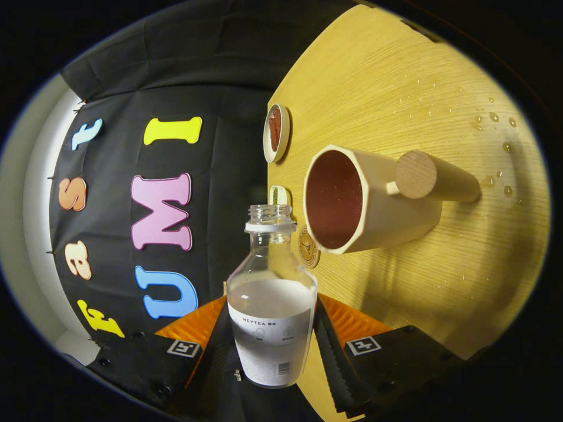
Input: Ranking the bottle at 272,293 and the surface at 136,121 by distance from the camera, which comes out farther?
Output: The surface at 136,121.
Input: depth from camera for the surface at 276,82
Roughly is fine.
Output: 33 inches.
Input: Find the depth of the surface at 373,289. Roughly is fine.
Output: 8 inches.
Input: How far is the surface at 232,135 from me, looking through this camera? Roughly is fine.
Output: 32 inches.
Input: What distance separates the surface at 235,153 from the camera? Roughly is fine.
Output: 32 inches.
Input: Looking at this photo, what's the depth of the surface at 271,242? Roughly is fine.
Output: 4 inches.
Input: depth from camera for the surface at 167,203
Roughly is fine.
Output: 28 inches.
